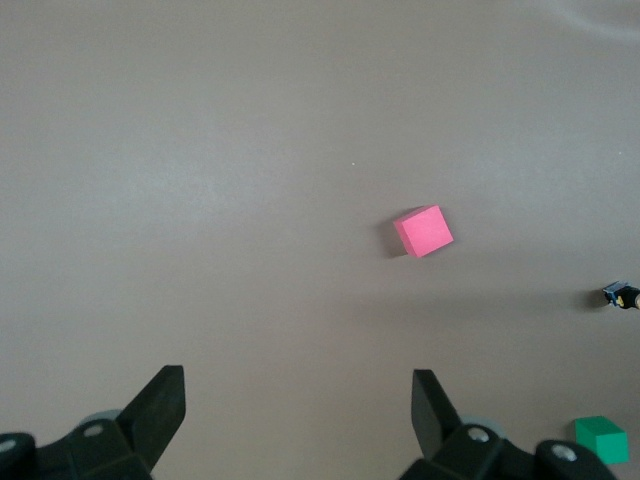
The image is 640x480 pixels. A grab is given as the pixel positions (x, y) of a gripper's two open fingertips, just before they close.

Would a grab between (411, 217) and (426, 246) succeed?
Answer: No

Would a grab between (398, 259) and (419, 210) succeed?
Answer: No

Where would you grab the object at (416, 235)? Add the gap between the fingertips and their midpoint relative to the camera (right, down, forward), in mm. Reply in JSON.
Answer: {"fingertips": [[417, 259], [428, 201]], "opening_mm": 90, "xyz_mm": [154, -21, 598]}

